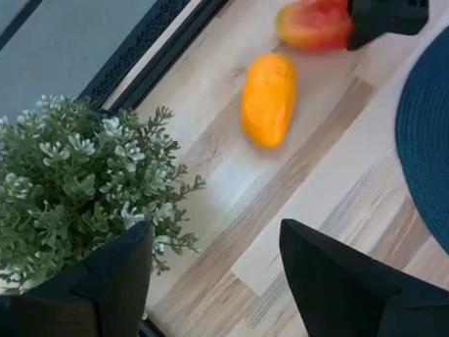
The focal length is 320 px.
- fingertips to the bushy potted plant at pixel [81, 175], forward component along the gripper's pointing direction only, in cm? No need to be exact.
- 10 centimetres
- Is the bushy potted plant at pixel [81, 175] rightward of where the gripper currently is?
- no
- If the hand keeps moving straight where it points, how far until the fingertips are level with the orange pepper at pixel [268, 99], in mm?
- 253 millimetres
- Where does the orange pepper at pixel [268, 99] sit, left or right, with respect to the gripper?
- right
